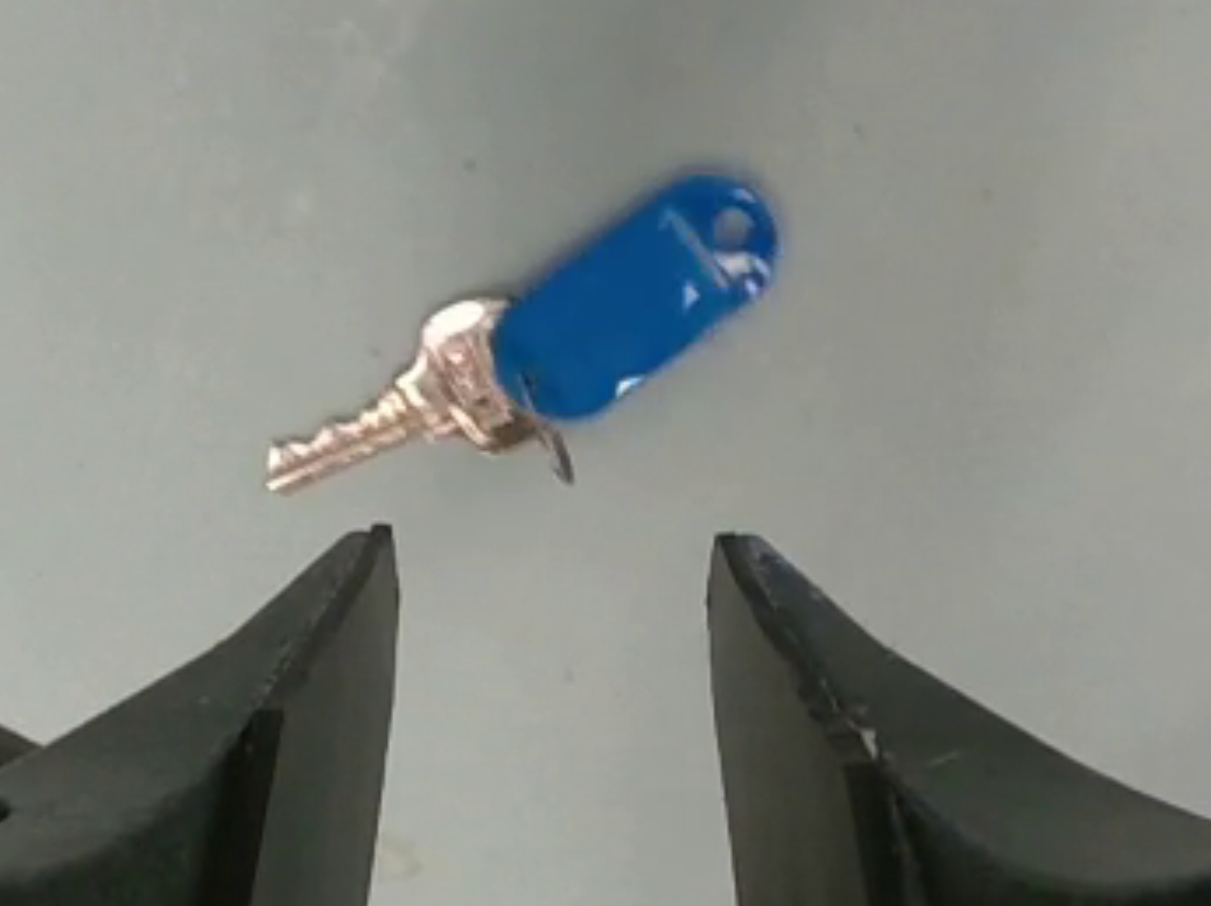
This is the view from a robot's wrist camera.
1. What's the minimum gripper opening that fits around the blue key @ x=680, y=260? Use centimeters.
It's about 2.3 cm across.
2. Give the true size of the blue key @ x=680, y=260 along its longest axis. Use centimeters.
Roughly 4.8 cm at its longest.
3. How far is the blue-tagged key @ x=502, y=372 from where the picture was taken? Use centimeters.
It's roughly 21.7 cm from the lens.
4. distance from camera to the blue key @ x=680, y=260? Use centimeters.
Roughly 21.0 cm.
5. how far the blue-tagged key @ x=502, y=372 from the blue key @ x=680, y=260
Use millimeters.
approx 33 mm
